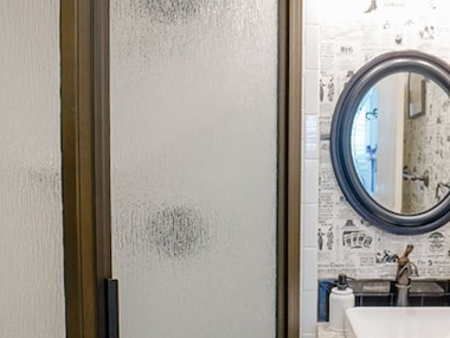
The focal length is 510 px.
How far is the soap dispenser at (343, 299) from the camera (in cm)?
188.0
